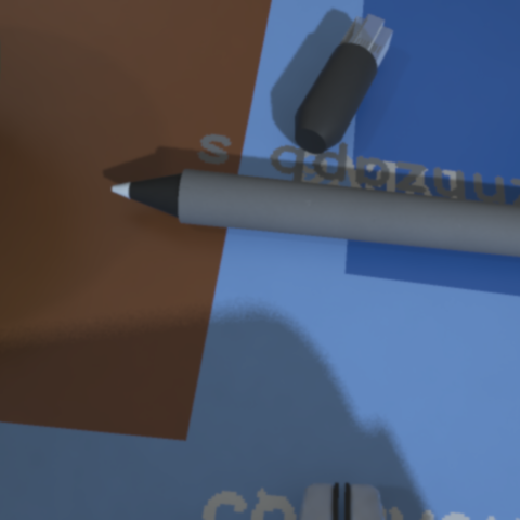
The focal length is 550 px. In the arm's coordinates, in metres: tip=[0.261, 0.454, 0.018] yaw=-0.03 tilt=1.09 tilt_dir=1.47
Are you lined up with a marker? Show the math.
Marker: at (410, 219)
Where the gripper would land if lowered straight down: (335, 494)
Gap right in the picture: about 0.014 m
Gap up in the picture: about 0.058 m
Picture right, in the arm's axes = (cos(yaw), sin(yaw)) = (cos(-0.03), sin(-0.03)) = (1.000, -0.030)
Picture up, in the arm's axes = (-sin(yaw), cos(yaw)) = (0.030, 1.000)
Move = gap right * picture right + gap up * picture up = 0.014 * (1.000, -0.030) + 0.058 * (0.030, 1.000) = (0.016, 0.058) m
Target = tip + move = (0.261, 0.454) + (0.016, 0.058) = (0.277, 0.512) m
Distance to move = sqrt(0.016^2 + 0.058^2) = 0.060 m
Lined up (within 0.02 m)? 0.060 >= 0.02, so no
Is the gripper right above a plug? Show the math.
Plug: at (341, 86)
Where the gripper would land if lowered straight down: (335, 494)
Gap right in the picture: about -0.003 m
Gap up in the picture: about 0.097 m
Picture right, in the arm's axes = (cos(yaw), sin(yaw)) = (cos(-0.03), sin(-0.03)) = (1.000, -0.030)
Picture up, in the arm's axes = (-sin(yaw), cos(yaw)) = (0.030, 1.000)
Move = gap right * picture right + gap up * picture up = -0.003 * (1.000, -0.030) + 0.097 * (0.030, 1.000) = (0.000, 0.097) m
Target = tip + move = (0.261, 0.454) + (0.000, 0.097) = (0.261, 0.551) m
Distance to move = sqrt(0.000^2 + 0.097^2) = 0.097 m
Lined up (within 0.02 m)? 0.097 >= 0.02, so no
